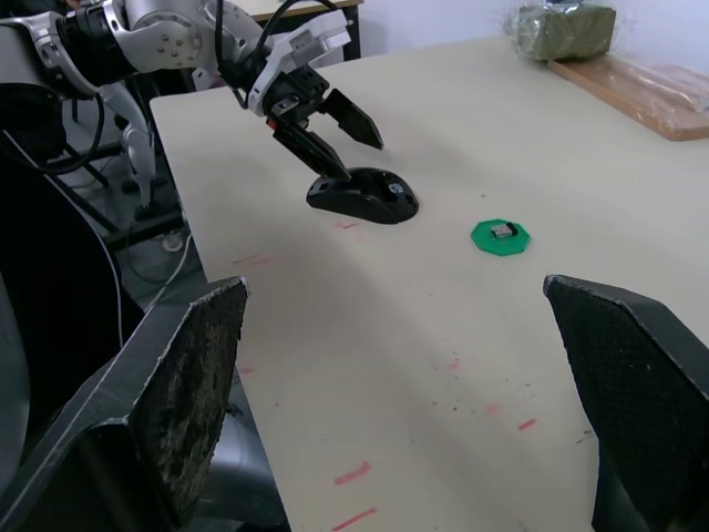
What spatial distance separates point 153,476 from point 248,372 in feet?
0.765

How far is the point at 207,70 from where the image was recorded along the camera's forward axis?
0.378 meters

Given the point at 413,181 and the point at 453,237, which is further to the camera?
the point at 413,181

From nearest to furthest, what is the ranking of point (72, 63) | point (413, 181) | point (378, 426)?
point (378, 426) < point (72, 63) < point (413, 181)

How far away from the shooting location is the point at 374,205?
39.8cm

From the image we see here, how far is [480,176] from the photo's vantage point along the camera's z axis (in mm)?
464

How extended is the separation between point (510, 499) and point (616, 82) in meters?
0.657

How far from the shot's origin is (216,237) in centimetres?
40.6

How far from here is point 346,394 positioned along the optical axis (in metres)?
0.267

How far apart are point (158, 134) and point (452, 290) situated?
0.496m

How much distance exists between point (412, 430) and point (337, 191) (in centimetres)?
23.6

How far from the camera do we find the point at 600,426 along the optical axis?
3.18 inches

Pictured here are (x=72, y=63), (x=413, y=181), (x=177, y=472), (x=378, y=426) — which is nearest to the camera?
(x=177, y=472)

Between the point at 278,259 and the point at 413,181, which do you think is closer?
the point at 278,259

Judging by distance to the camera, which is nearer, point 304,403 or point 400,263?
point 304,403

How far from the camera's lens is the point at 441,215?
0.412 meters

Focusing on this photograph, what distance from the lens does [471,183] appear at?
455 millimetres

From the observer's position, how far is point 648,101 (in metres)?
0.574

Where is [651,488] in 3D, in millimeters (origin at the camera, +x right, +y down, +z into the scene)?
(47, 35, 67)

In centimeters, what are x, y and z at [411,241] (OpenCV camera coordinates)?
(4.9, -1.9, 38.3)

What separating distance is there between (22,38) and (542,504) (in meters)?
0.471

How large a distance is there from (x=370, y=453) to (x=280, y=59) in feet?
0.966

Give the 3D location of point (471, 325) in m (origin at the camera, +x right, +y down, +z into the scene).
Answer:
(0.081, 0.044, 0.302)
